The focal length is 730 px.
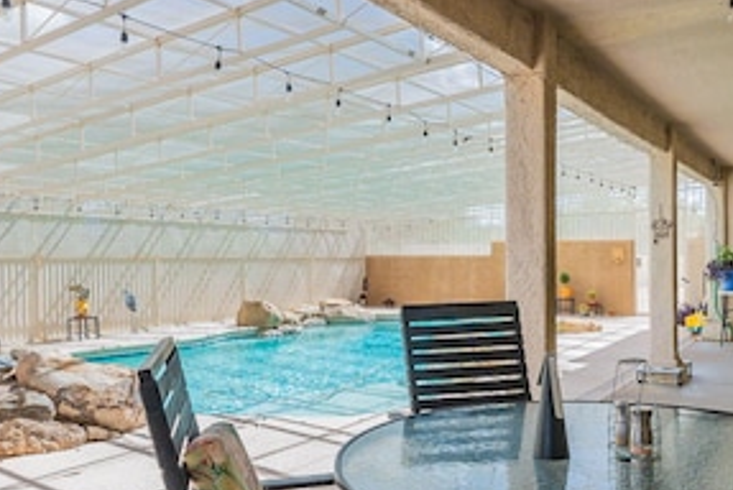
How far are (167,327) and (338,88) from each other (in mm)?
9640

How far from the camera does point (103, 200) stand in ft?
50.6

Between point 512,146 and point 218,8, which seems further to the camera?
point 218,8

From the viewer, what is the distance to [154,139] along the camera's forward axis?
982 cm

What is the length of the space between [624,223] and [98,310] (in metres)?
13.4

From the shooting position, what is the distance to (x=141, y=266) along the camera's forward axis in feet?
53.4

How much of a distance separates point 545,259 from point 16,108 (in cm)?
764

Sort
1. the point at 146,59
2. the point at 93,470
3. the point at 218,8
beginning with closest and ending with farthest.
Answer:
the point at 93,470
the point at 218,8
the point at 146,59

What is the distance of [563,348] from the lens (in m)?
10.1

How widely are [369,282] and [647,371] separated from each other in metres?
19.7

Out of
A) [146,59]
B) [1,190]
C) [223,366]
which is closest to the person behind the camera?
[146,59]

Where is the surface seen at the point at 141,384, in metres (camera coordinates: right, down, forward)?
(-0.40, 0.25, 1.31)

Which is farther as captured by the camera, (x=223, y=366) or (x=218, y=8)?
(x=223, y=366)

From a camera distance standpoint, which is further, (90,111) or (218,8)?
(90,111)

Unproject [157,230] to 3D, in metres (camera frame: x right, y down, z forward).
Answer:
(-4.76, -0.31, 16.59)

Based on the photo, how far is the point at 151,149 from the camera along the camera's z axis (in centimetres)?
1158

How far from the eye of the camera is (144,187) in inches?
547

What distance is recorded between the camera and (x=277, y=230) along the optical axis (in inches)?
750

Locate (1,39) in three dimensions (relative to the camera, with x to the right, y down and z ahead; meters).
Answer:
(-3.43, -1.93, 6.89)

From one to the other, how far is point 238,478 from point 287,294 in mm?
17959

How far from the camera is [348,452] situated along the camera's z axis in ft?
6.16

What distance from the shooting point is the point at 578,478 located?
5.37ft

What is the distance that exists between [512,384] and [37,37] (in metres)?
5.77
